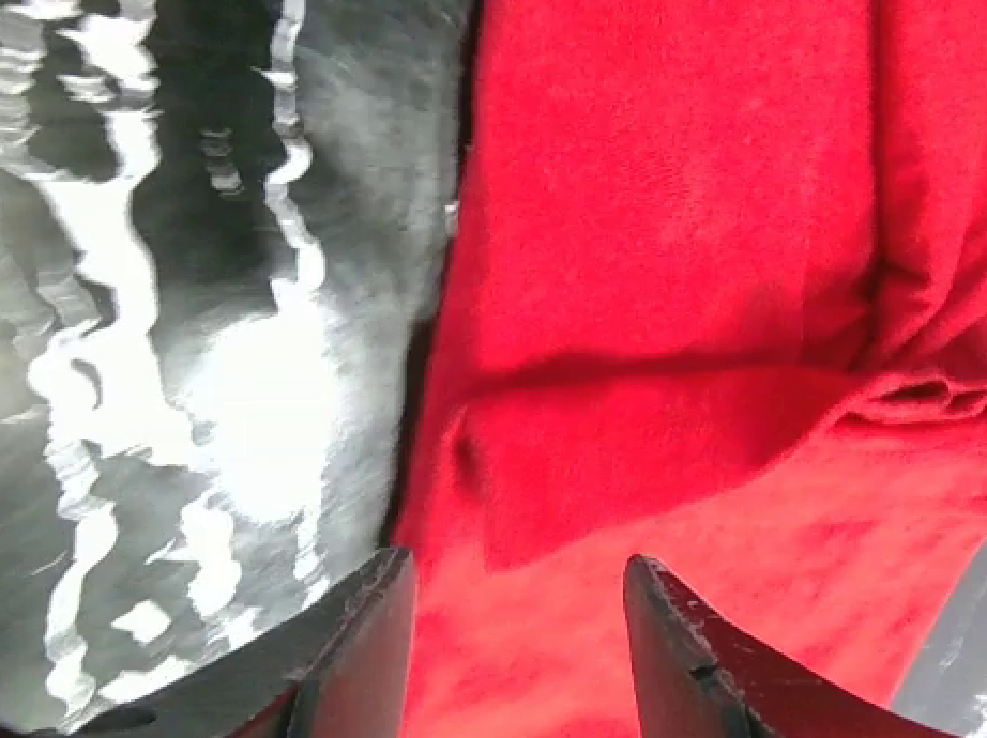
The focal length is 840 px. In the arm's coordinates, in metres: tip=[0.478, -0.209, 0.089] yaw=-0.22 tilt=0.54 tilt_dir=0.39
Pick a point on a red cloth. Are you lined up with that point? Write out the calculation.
Red cloth: pixel (806, 200)
Where the gripper would land: (385, 391)
Error right in the image ≈ 0.118 m
Error up in the image ≈ 0.037 m
Image right, in the arm's axes = (cos(yaw), sin(yaw)) = (cos(-0.22), sin(-0.22)) = (0.976, -0.218)
Image up, in the arm's axes = (-sin(yaw), cos(yaw)) = (0.218, 0.976)
Move = error right × image right + error up × image up = 0.118 × (0.976, -0.218) + 0.037 × (0.218, 0.976) = (0.123, 0.010) m
Goal = tip + move = (0.478, -0.209) + (0.123, 0.010) = (0.601, -0.199) m
Length of the move = √(0.123² + 0.010²) = 0.123 m
Lined up (within 0.02 m)? 0.123 ≥ 0.02, so no
